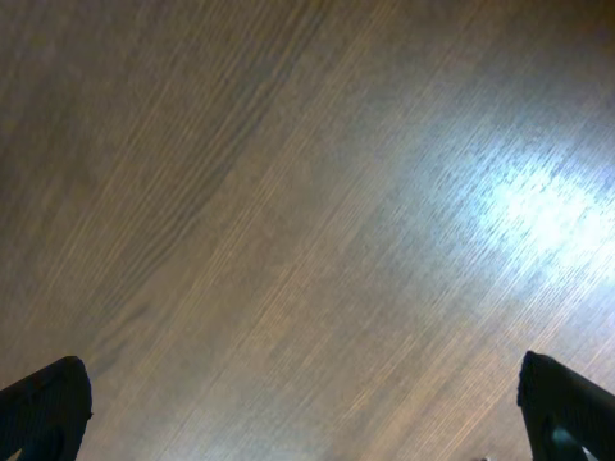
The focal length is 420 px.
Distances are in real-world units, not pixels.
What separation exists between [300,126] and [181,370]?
0.206 m

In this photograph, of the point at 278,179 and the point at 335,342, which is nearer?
the point at 278,179

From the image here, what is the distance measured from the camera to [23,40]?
0.251m

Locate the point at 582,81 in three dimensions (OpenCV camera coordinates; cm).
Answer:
(18.8, -10.3, 29.1)

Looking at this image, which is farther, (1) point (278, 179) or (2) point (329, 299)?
(2) point (329, 299)

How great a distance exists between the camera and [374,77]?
0.277 m

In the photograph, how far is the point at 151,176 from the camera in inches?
11.01

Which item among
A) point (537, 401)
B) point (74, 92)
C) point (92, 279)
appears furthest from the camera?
point (92, 279)

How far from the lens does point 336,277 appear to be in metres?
0.311

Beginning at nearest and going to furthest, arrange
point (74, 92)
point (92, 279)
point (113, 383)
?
point (74, 92)
point (92, 279)
point (113, 383)

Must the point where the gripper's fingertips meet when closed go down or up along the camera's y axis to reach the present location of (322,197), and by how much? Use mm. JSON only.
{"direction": "up", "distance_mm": 58}

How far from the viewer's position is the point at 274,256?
0.303m

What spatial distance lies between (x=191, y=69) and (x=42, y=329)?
0.220 m

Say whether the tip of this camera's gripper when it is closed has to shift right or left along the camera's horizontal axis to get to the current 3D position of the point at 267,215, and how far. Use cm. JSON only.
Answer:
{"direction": "left", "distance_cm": 2.4}

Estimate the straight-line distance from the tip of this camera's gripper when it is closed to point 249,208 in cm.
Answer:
20.7

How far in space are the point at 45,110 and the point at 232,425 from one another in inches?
10.73

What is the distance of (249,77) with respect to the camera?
0.270 metres

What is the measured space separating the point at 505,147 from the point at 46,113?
313 millimetres

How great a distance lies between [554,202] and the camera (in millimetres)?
313

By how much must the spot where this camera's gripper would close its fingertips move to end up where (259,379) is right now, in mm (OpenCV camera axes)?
(-34, 84, 233)

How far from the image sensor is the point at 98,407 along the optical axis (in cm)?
32.1

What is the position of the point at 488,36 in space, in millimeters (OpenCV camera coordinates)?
(119, -128, 278)

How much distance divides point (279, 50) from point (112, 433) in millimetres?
320

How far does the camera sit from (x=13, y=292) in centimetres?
29.1

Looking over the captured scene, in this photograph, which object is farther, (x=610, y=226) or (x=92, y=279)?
(x=610, y=226)

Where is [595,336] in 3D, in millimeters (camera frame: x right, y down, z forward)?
(233, 86, 346)

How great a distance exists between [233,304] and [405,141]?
0.559ft
